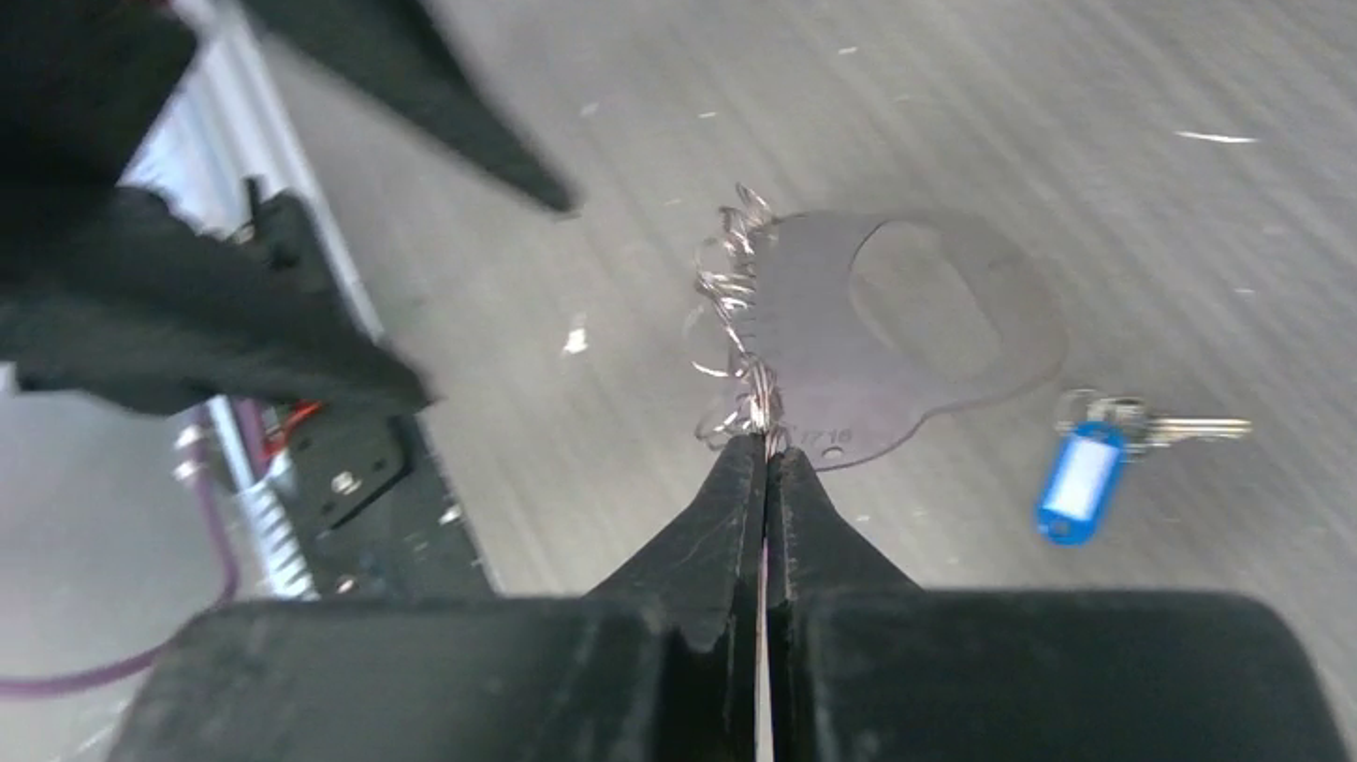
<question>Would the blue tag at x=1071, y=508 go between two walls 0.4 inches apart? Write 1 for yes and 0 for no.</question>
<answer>0</answer>
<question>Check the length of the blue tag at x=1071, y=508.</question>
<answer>About 1.9 inches, I think.</answer>
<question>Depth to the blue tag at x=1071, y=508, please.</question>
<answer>The depth is 11.9 inches.</answer>
